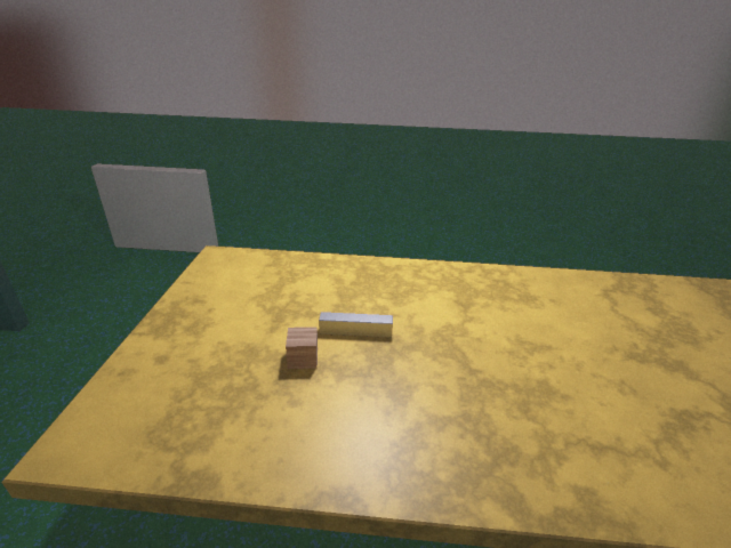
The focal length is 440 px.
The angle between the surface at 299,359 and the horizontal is 90 deg.
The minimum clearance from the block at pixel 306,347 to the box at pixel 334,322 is 0.03 m.
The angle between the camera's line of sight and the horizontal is 31 deg.
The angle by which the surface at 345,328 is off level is 90 deg.
